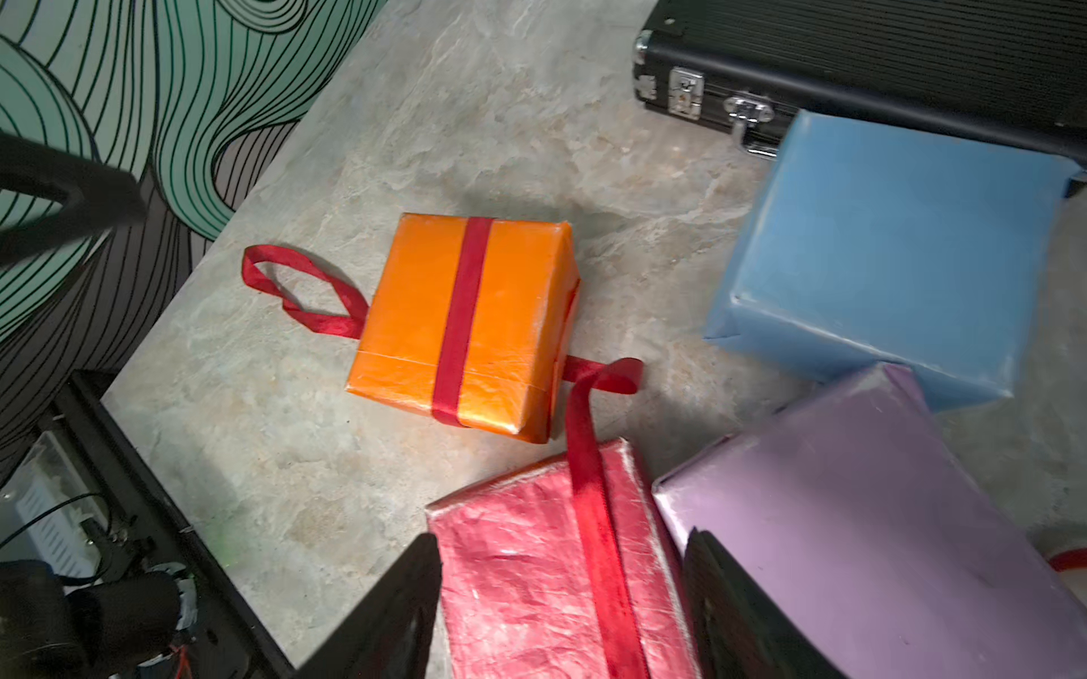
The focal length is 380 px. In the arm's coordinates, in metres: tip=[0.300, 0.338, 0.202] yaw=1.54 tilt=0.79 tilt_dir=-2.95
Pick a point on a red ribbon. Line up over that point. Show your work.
Red ribbon: at (595, 529)
Going straight down, the gripper lands at: (603, 506)
Error right in the image: about -0.006 m
Error up in the image: about -0.011 m
Image right, in the arm's axes = (cos(yaw), sin(yaw)) = (cos(1.54), sin(1.54)) = (0.031, 1.000)
Image up, in the arm's axes = (-sin(yaw), cos(yaw)) = (-1.000, 0.031)
Move = error right * image right + error up * image up = -0.006 * (0.031, 1.000) + (-0.011) * (-1.000, 0.031) = (0.011, -0.006) m
Goal = tip + move = (0.300, 0.338) + (0.011, -0.006) = (0.311, 0.332) m
Distance to move = sqrt(0.011^2 + (-0.006)^2) = 0.013 m
Lined up already (within 0.02 m)? 0.013 < 0.02, so yes
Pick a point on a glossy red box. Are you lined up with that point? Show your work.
Glossy red box: at (529, 563)
Going straight down, the gripper lands at: (603, 506)
Error right in the image: about -0.043 m
Error up in the image: about -0.029 m
Image right, in the arm's axes = (cos(yaw), sin(yaw)) = (cos(1.54), sin(1.54)) = (0.031, 1.000)
Image up, in the arm's axes = (-sin(yaw), cos(yaw)) = (-1.000, 0.031)
Move = error right * image right + error up * image up = -0.043 * (0.031, 1.000) + (-0.029) * (-1.000, 0.031) = (0.028, -0.044) m
Goal = tip + move = (0.300, 0.338) + (0.028, -0.044) = (0.328, 0.294) m
Distance to move = sqrt(0.028^2 + (-0.044)^2) = 0.052 m
Lined up (within 0.02 m)? 0.052 >= 0.02, so no
